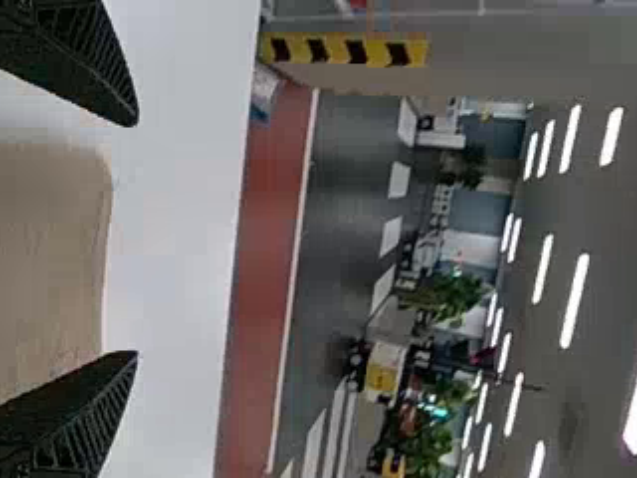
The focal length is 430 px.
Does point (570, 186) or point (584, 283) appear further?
point (570, 186)

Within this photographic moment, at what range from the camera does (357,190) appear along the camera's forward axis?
472.3cm

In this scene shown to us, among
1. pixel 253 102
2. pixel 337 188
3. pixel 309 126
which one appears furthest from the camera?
pixel 337 188

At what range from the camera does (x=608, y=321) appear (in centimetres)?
453.4

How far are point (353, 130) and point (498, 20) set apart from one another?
2.526 meters

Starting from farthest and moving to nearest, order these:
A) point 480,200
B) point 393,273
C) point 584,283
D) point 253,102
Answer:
point 480,200, point 393,273, point 584,283, point 253,102

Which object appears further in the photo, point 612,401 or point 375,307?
point 375,307

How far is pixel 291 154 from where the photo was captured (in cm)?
290.5

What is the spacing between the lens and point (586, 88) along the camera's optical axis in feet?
6.522

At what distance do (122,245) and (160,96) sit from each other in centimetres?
12.8

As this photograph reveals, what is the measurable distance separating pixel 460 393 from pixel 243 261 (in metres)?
11.131

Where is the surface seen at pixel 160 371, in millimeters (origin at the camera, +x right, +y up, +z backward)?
(-157, -131, -423)

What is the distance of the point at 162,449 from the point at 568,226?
24.909ft

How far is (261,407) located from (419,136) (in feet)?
22.736

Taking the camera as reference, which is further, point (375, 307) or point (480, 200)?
point (480, 200)

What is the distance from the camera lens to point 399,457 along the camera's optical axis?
9.516m

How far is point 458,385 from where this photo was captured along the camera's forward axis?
11924 millimetres

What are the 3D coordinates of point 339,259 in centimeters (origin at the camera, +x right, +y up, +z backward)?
(21.2, -21.6, -448.5)

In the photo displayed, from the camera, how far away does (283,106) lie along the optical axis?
2.658 metres

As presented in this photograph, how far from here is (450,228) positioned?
13.547m

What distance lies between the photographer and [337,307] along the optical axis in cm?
476.2

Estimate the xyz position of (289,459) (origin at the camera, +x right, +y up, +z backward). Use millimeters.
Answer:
(-271, -2045, -3993)

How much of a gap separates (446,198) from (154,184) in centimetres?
1365.3
